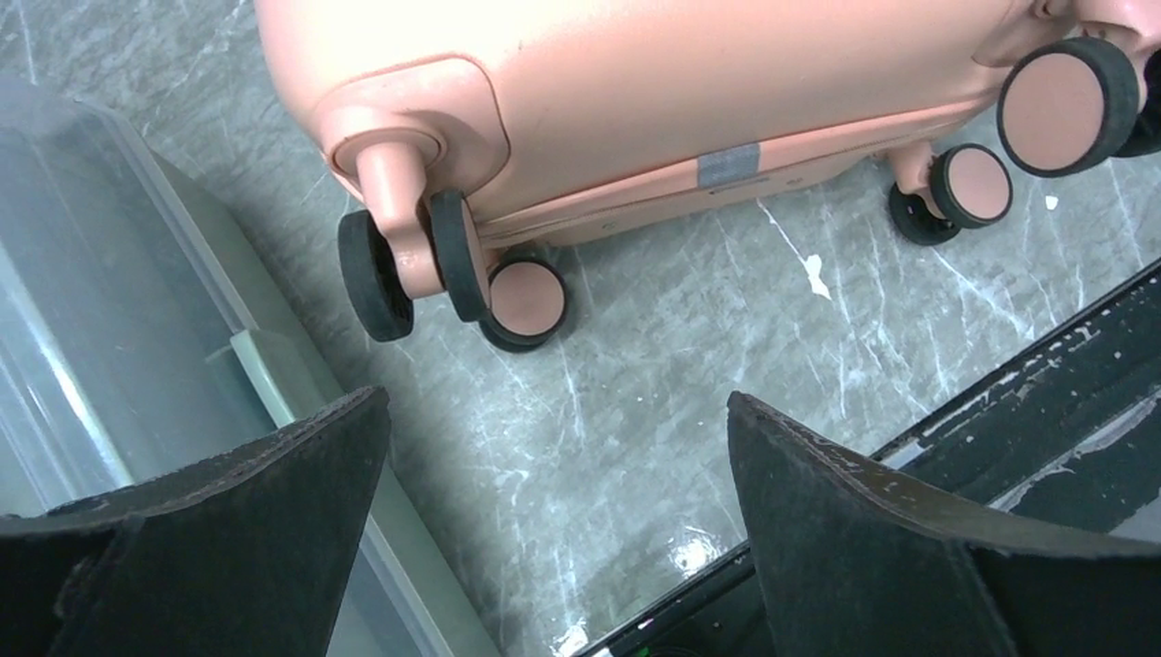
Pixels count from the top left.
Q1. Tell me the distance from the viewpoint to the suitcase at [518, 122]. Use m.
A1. I'd say 0.220 metres.

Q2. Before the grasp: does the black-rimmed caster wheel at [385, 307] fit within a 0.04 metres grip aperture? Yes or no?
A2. yes

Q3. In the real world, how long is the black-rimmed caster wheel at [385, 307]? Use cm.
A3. That's around 5.1 centimetres.

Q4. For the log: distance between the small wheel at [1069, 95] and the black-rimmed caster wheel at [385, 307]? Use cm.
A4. About 28.1 centimetres apart.

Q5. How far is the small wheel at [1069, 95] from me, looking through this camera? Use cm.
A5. Close to 23.2 centimetres.

